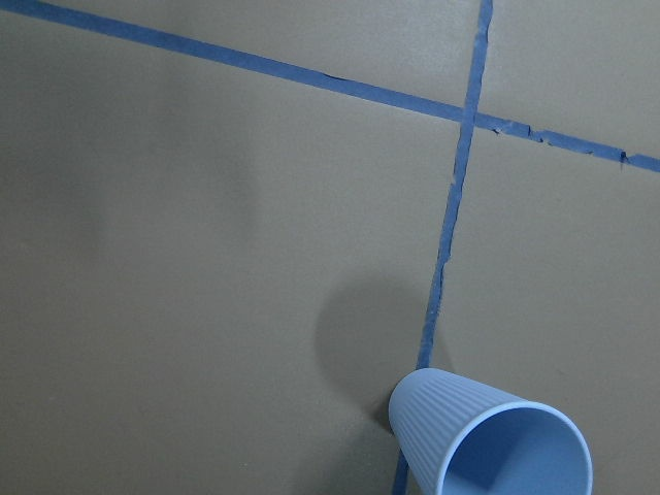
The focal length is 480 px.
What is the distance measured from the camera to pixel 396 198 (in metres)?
0.326

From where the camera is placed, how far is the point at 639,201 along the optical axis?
36.3 centimetres

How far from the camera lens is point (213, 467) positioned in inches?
12.14

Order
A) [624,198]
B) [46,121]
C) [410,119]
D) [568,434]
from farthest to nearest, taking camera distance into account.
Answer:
[624,198]
[410,119]
[46,121]
[568,434]

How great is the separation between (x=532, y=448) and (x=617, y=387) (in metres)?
0.142

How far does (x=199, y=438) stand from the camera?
30.6cm

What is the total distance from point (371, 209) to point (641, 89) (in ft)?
0.758

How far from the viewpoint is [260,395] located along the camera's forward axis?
0.312 meters

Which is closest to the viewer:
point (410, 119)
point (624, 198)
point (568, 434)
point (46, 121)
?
point (568, 434)

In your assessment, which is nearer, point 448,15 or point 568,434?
point 568,434

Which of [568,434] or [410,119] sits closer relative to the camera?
[568,434]

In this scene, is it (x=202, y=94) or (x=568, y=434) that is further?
(x=202, y=94)

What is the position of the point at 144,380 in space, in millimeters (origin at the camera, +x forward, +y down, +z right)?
(298, 81, -115)

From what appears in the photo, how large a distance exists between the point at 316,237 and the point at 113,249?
0.125m

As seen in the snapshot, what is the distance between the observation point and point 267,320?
1.022 ft

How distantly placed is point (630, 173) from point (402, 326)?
0.211 metres

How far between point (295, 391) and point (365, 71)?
0.712 feet

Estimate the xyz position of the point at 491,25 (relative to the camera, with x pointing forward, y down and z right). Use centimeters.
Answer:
(33.5, -15.8, 11.3)

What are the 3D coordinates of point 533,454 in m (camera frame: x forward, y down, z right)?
(0.270, 0.115, 0.114)

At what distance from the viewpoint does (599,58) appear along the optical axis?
0.352 metres

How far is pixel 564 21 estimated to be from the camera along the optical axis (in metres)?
0.346

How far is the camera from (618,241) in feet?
1.184

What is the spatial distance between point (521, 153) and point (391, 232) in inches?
4.42
